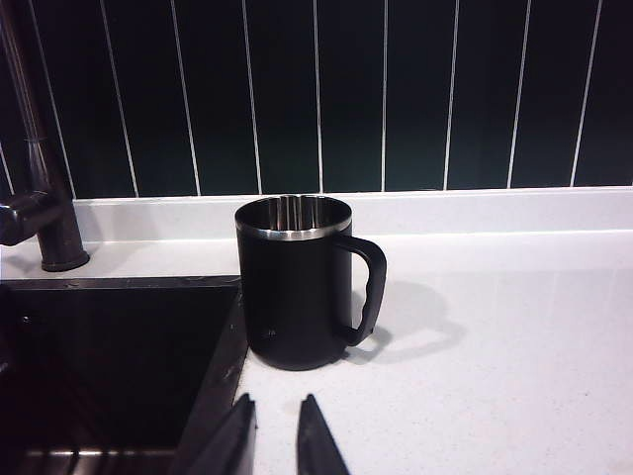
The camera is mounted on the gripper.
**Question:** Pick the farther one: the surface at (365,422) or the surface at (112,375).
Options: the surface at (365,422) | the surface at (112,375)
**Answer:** the surface at (112,375)

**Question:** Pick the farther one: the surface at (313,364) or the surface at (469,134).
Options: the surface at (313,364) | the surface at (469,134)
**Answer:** the surface at (469,134)

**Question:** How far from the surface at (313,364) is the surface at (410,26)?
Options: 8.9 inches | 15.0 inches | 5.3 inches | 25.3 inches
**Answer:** 15.0 inches

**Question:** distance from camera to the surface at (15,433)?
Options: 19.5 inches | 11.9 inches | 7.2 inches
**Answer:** 19.5 inches

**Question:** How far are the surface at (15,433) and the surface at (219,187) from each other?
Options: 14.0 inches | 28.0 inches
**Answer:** 14.0 inches

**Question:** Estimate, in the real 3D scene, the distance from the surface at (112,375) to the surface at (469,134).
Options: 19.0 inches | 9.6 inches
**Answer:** 19.0 inches

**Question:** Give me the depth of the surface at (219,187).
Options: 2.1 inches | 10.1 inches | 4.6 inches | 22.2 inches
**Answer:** 22.2 inches

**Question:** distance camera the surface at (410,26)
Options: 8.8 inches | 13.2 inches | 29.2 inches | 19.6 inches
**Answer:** 19.6 inches

